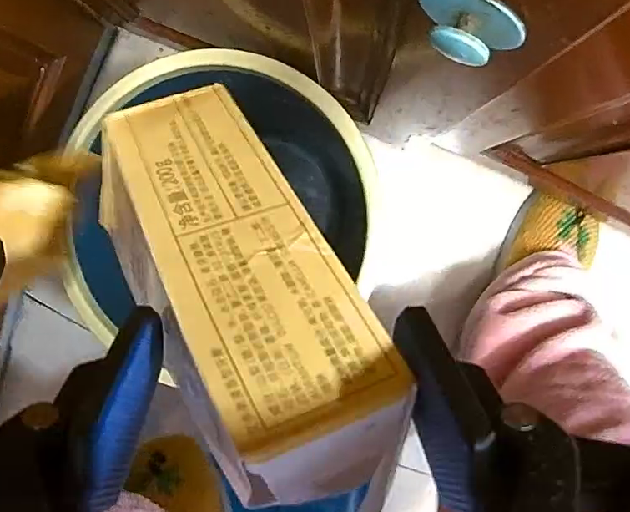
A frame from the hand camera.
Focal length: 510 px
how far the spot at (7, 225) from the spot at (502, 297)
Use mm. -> 410
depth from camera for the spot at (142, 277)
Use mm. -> 133
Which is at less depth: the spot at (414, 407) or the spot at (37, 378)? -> spot at (414, 407)
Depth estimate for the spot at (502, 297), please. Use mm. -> 450
